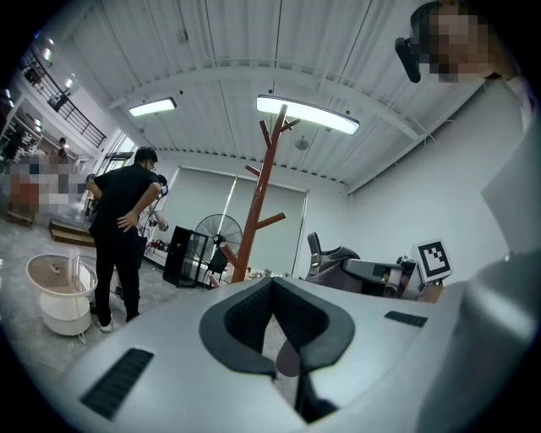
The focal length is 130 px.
Report the depth value at the spot at pixel column 156, row 232. -> 249cm
How far is the spot at pixel column 292, row 127 from where the picture was taken? -> 173cm
Is the spot at pixel column 205, row 251 or is the spot at pixel column 286, row 184 the farther one from the camera? -> the spot at pixel column 286, row 184
